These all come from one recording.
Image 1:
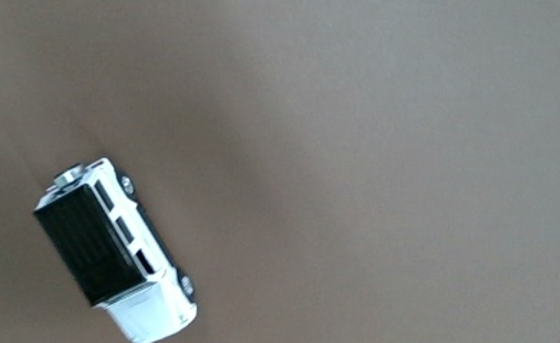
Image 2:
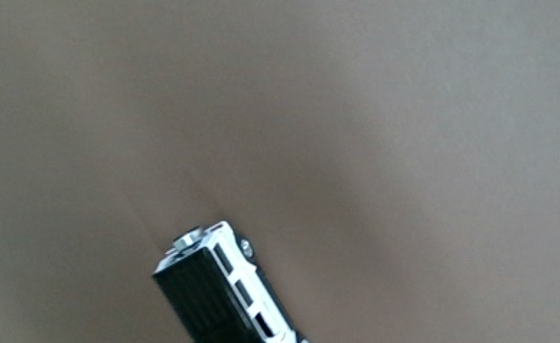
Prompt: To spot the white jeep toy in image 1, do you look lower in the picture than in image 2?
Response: no

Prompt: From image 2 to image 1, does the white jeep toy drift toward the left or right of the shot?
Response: left

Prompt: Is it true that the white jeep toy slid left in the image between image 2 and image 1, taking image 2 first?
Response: yes

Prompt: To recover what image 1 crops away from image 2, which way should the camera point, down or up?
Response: up

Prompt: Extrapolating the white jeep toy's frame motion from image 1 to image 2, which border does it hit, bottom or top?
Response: bottom

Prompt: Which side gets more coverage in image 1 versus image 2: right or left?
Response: right

